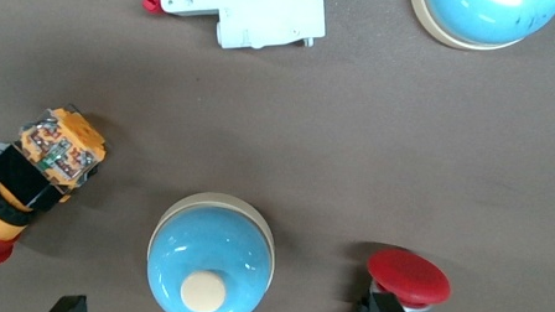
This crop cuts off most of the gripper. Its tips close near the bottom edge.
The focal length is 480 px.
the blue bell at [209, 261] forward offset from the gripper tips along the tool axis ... 2in
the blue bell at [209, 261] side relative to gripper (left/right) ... left
